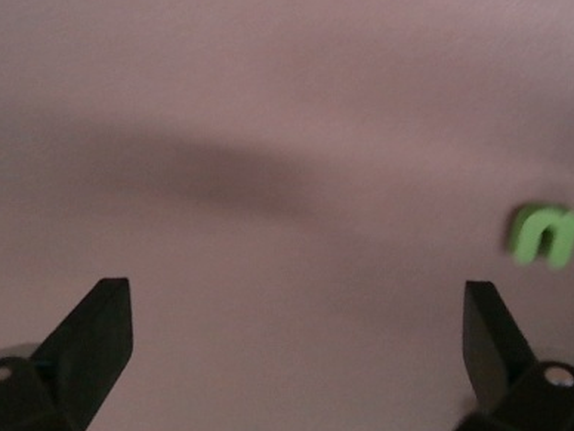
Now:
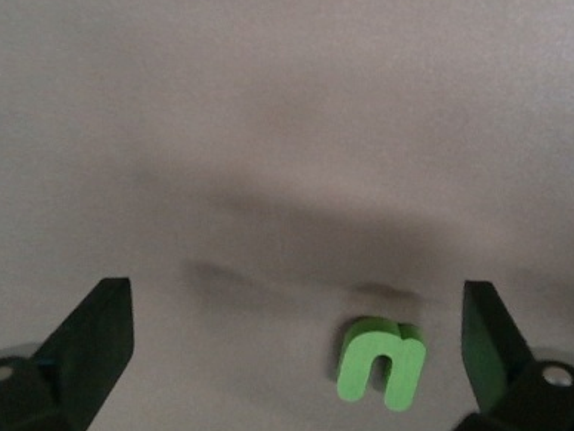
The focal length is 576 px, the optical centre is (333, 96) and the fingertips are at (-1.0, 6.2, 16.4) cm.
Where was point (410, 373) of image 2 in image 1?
[569, 238]
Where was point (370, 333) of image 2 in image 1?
[538, 213]
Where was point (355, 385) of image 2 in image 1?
[527, 254]
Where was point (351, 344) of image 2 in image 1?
[525, 223]
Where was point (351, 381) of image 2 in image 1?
[524, 250]
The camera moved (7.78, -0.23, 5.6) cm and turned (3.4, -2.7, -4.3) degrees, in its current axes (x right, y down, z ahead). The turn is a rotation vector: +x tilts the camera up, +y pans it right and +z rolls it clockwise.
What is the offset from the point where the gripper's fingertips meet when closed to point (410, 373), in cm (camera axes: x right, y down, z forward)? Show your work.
In image 1: (569, 238)
Lens distortion: small
With the camera's turn undone = (569, 238) rotated by (-3.4, 2.7, 4.3) degrees = (593, 297)
Parallax in x = 593 - 410 = 183 px
Pixels from centre = 593 - 333 = 260 px
Depth = (focal length * move right - pixels from centre * move ahead) / parallax = (576 * 7.78 - 260 * 5.6) / 183 = (4481.28 - 1456) / 183 = 3025.28 / 183 = 16.5 cm
Right of the camera = (x - centre x) * depth / focal length = (410 - 333) * 16.5 / 576 = 2.2 cm
Down from the camera = (y - centre y) * depth / focal length = (373 - 96) * 16.5 / 576 = 7.9 cm
From the fingertips = (right, down, depth) - fingertips = (2.2, 7.9, 16.5) - (-1.0, 6.2, 16.4) = (3.2, 1.7, 0.1) cm
Between the fingers? no
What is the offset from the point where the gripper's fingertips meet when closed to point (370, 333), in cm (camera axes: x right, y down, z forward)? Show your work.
In image 1: (538, 213)
Lens distortion: small
With the camera's turn undone = (538, 213) rotated by (-3.4, 2.7, 4.3) degrees = (561, 268)
Parallax in x = 561 - 370 = 191 px
Pixels from centre = 561 - 333 = 228 px
Depth = (focal length * move right - pixels from centre * move ahead) / parallax = (576 * 7.78 - 228 * 5.6) / 191 = (4481.28 - 1276.8) / 191 = 3204.48 / 191 = 16.8 cm
Right of the camera = (x - centre x) * depth / focal length = (370 - 333) * 16.8 / 576 = 1.1 cm
Down from the camera = (y - centre y) * depth / focal length = (333 - 96) * 16.8 / 576 = 6.9 cm
From the fingertips = (right, down, depth) - fingertips = (1.1, 6.9, 16.8) - (-1.0, 6.2, 16.4) = (2.1, 0.7, 0.4) cm
Between the fingers? maybe
